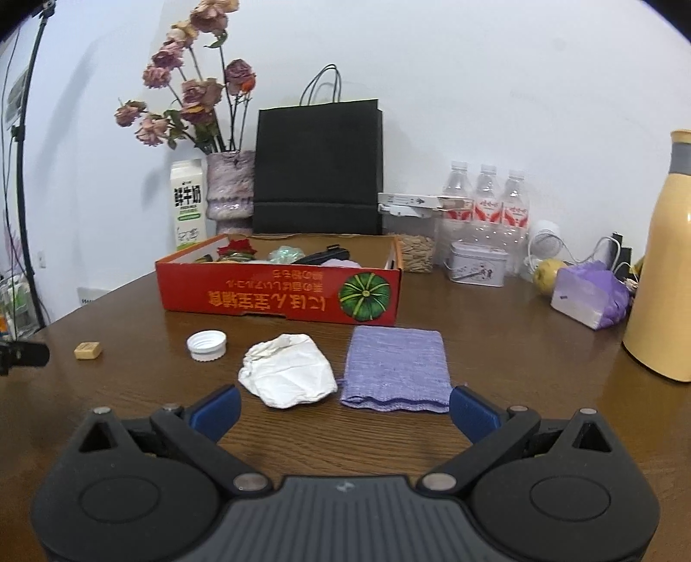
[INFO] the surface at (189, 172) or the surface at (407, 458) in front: the surface at (407, 458)
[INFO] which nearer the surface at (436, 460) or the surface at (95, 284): the surface at (436, 460)
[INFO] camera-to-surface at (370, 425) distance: 221 millimetres
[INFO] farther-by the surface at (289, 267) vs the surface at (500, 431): 282 millimetres
